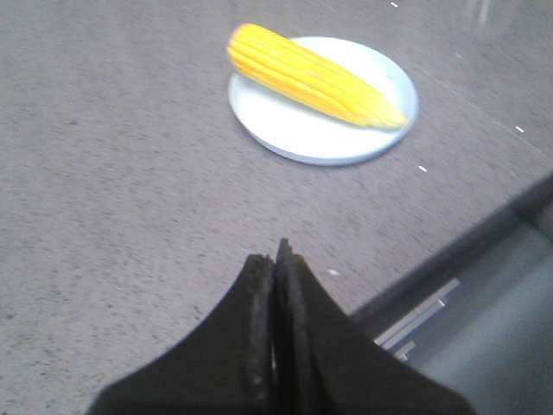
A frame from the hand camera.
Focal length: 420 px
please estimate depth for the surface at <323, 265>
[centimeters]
Somewhere near 32.5 centimeters.
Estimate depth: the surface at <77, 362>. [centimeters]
Estimated at 28.0 centimeters.
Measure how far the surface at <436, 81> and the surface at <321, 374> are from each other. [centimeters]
roughly 46.1 centimeters
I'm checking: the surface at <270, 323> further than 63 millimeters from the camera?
yes
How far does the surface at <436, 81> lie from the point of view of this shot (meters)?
Around 0.468 meters.
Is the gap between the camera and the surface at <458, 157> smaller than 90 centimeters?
yes
